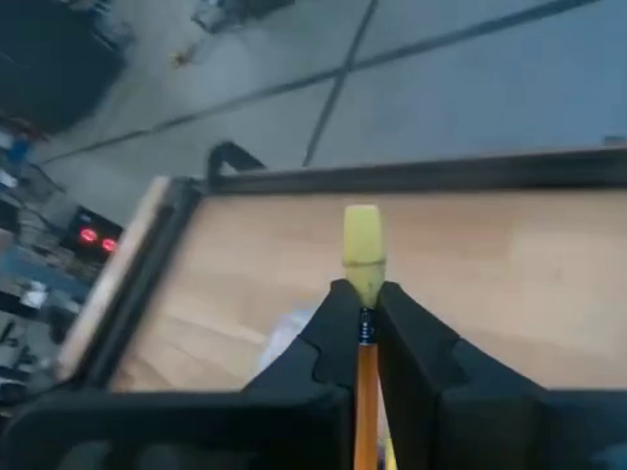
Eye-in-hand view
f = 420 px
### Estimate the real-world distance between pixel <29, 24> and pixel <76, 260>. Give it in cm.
339 centimetres

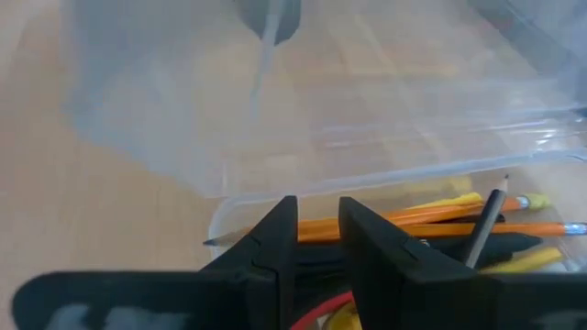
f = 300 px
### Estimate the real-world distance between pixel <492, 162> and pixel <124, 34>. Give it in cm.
30 centimetres

